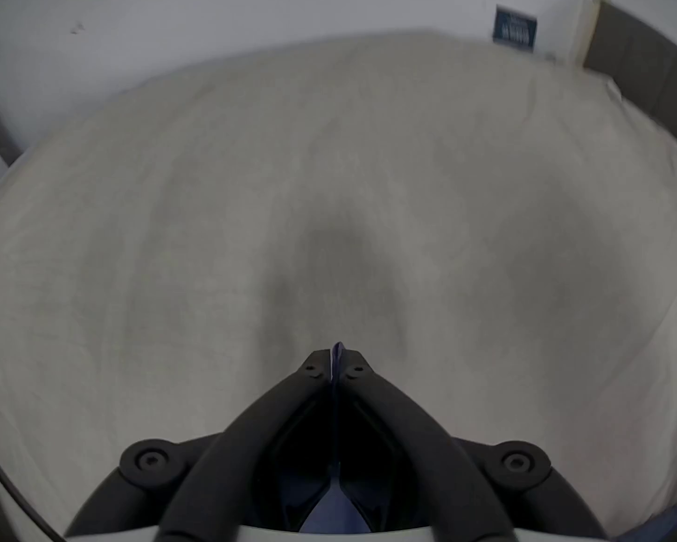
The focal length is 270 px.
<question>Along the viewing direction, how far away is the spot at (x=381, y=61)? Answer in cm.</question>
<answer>approx. 33.4 centimeters</answer>
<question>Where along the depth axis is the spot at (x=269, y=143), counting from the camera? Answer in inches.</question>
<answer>approx. 9.2 inches</answer>
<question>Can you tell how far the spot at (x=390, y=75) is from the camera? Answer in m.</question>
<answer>approx. 0.305 meters</answer>
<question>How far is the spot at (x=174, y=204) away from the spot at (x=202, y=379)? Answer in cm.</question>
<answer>approx. 15.3 centimeters</answer>
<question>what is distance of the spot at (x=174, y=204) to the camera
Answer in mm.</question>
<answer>approx. 203 millimeters</answer>
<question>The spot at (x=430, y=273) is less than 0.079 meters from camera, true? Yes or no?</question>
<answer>no</answer>
